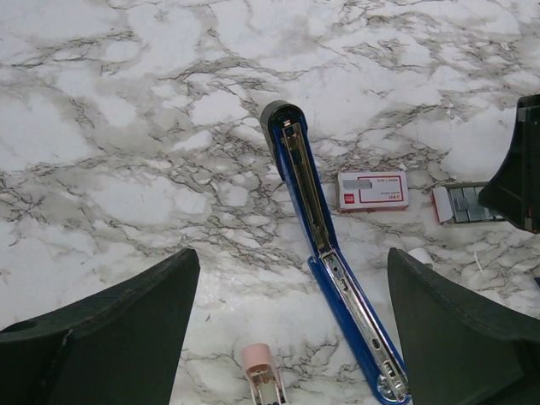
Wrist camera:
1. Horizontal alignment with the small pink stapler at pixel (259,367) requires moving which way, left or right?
Left.
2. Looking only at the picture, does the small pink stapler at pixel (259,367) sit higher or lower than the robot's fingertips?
Lower.
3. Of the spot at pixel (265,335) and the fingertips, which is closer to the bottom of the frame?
The spot at pixel (265,335).
